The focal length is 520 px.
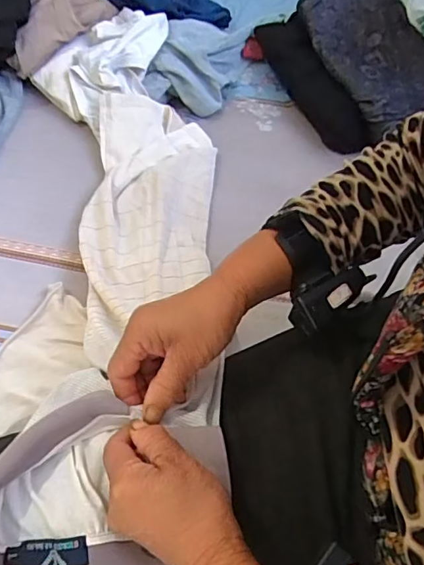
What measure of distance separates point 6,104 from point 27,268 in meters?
0.291

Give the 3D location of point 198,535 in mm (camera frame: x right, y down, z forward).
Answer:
(-8, 157, 318)

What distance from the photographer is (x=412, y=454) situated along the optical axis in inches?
12.00

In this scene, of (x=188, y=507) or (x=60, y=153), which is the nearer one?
(x=188, y=507)

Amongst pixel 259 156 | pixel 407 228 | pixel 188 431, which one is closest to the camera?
pixel 188 431

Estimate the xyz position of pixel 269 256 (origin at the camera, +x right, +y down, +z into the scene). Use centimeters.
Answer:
(4.5, -2.0, 40.4)

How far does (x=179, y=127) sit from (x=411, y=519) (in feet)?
1.968

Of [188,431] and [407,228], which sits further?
[407,228]

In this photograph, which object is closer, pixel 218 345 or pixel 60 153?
pixel 218 345

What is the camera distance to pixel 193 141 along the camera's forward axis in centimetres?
71.8

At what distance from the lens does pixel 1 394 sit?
1.809ft

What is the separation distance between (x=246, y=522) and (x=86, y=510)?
12.2cm

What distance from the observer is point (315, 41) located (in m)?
0.752

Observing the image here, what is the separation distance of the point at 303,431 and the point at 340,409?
0.035 m

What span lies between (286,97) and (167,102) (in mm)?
185

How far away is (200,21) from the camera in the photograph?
81.0 cm

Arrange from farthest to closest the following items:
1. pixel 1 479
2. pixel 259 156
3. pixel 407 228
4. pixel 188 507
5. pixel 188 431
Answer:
pixel 259 156 → pixel 407 228 → pixel 188 431 → pixel 1 479 → pixel 188 507

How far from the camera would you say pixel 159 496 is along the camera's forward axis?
329mm

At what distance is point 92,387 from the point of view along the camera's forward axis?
446 millimetres

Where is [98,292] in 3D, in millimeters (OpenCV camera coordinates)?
(-122, 11, 559)

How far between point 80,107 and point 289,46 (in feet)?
1.089

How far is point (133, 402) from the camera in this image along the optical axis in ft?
1.335

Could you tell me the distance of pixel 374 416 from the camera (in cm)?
33.4
